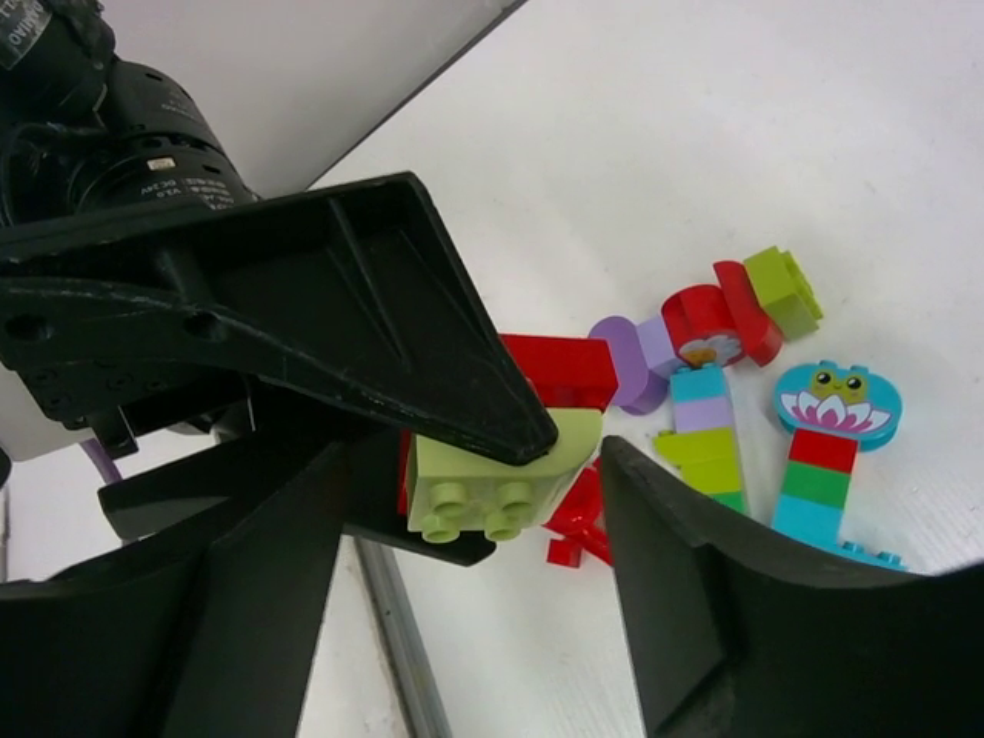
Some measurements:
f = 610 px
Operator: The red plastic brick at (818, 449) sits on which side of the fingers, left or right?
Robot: Right
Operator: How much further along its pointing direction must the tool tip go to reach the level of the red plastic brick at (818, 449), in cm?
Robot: 9.7 cm
